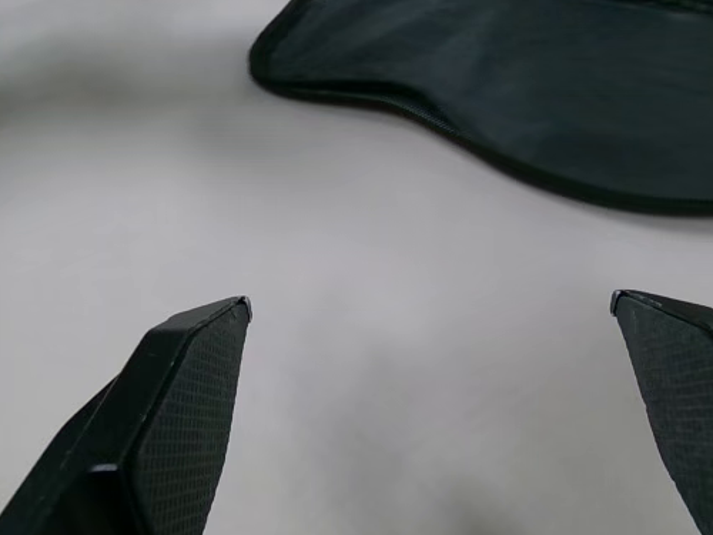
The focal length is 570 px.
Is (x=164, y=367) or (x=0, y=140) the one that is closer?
(x=164, y=367)

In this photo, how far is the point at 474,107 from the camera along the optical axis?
23.4 centimetres

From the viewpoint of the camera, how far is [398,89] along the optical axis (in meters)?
0.245

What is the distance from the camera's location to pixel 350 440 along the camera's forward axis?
6.10 inches

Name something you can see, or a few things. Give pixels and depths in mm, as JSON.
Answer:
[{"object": "case", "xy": [563, 82], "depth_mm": 240}]

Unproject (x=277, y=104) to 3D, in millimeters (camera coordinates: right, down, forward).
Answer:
(-36, -74, 255)

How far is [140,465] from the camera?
0.061 m

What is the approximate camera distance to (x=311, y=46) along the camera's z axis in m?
0.275

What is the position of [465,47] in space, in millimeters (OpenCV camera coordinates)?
(51, -103, 262)

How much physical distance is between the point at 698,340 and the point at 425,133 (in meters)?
0.172

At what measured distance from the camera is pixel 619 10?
0.272 metres

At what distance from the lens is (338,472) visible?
0.150 meters

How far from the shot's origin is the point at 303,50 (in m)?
0.274

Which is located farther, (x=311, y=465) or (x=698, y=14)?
(x=698, y=14)

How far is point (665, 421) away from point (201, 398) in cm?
6.9

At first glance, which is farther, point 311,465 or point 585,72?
point 585,72

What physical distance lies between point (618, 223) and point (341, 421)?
0.120 meters

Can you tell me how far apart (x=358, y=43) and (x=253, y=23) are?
69 mm
